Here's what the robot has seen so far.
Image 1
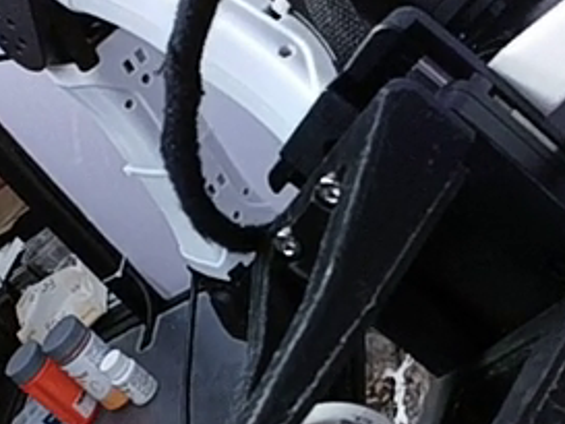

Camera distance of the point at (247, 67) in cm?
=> 29.9 centimeters
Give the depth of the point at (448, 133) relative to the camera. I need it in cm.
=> 13.4 centimeters
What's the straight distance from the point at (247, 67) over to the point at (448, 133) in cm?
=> 17.8 centimeters
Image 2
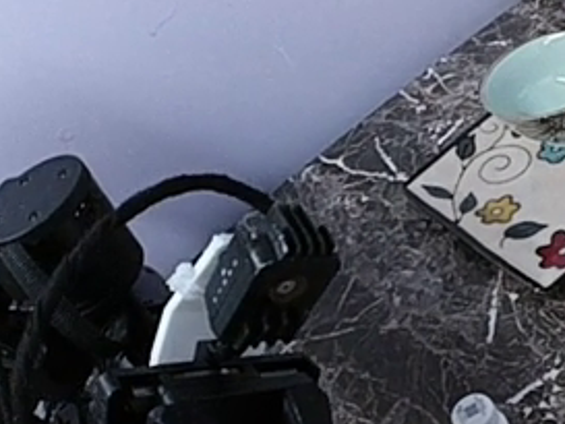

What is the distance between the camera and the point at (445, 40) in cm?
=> 85.7 centimeters
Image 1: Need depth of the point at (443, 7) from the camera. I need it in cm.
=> 21.1 centimeters
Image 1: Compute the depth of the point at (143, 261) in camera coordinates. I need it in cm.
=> 84.4 centimeters
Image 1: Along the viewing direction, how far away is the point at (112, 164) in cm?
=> 77.8 centimeters
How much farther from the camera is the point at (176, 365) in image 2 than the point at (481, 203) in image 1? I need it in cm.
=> 14.0 centimeters
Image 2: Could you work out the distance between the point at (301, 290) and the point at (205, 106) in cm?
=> 55.2 centimeters
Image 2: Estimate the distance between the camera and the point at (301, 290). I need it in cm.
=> 25.3 centimeters
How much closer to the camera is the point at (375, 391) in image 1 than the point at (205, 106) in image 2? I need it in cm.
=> 24.1 centimeters
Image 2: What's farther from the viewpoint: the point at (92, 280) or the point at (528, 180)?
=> the point at (528, 180)
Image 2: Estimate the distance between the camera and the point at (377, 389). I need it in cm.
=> 49.4 centimeters
